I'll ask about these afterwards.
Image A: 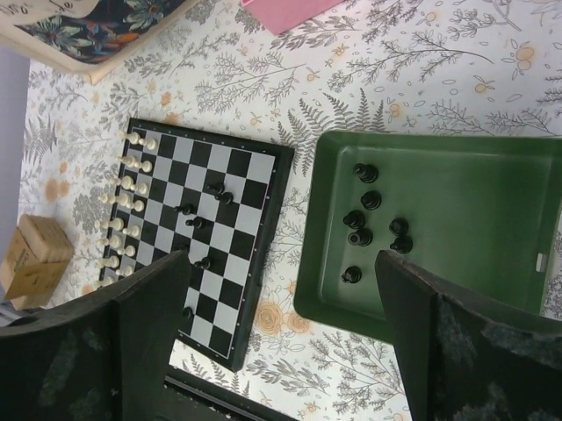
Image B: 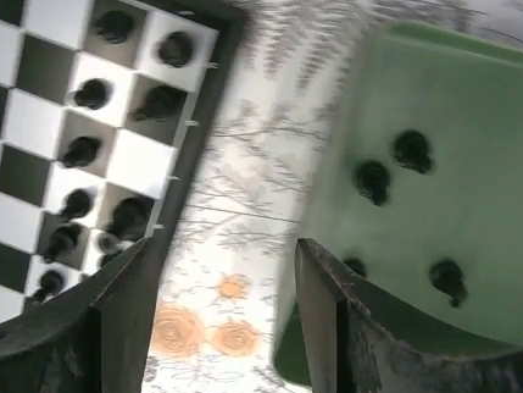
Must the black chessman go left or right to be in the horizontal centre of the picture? Right
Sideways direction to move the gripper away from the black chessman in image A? Left
